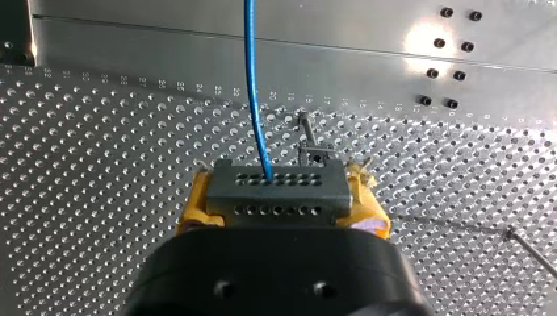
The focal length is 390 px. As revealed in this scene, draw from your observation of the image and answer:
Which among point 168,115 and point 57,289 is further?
point 57,289

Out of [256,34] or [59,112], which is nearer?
[256,34]

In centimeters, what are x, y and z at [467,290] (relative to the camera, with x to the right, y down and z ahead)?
(25.5, 17.1, 53.2)

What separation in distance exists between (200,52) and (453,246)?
0.391m

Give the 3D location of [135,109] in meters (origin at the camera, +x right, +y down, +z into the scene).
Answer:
(-0.156, -0.058, 0.434)

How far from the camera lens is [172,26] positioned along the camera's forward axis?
15.85 inches

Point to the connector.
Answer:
(273,191)

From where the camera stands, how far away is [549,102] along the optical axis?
0.437 metres

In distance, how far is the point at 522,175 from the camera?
471mm

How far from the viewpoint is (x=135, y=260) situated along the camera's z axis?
1.661ft

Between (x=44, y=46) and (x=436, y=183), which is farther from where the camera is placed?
(x=436, y=183)

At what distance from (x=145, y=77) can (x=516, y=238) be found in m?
0.481

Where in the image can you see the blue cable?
(254,84)

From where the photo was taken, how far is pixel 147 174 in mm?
463

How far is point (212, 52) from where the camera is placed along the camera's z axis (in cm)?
41.2

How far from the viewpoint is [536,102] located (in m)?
0.437

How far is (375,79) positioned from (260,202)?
340 mm

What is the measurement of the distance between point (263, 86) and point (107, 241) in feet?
0.912

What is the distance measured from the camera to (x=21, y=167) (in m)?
0.457
